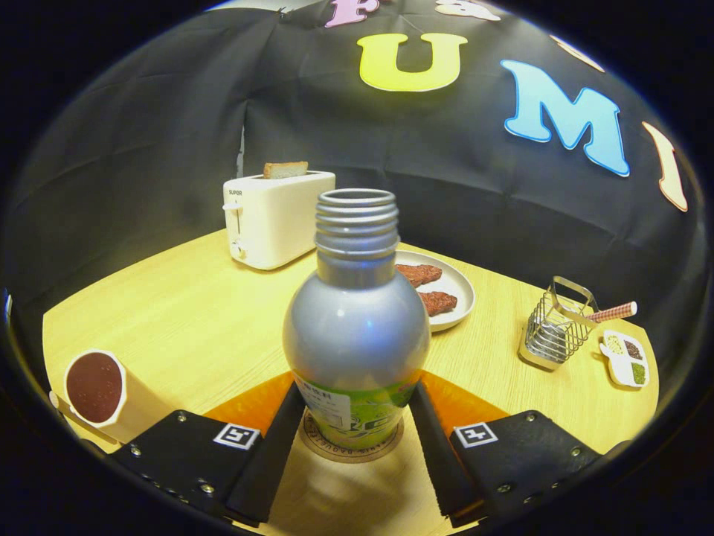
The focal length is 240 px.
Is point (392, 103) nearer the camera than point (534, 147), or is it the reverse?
point (534, 147)
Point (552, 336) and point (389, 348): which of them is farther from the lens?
point (552, 336)
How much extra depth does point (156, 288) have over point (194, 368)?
12.0 cm
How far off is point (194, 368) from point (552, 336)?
39.2 cm
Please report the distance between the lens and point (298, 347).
8.3 cm
